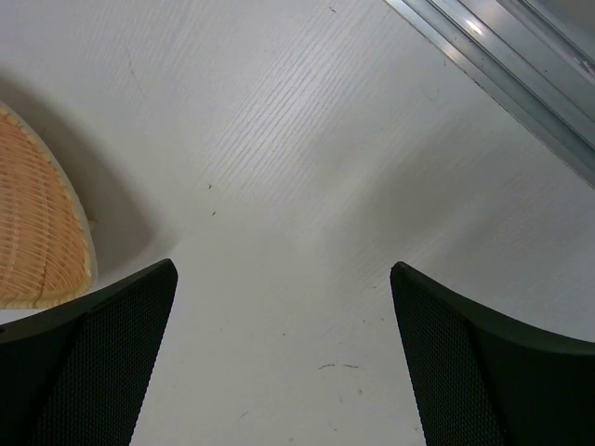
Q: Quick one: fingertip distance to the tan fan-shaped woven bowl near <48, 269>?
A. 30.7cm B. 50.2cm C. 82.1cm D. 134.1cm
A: A
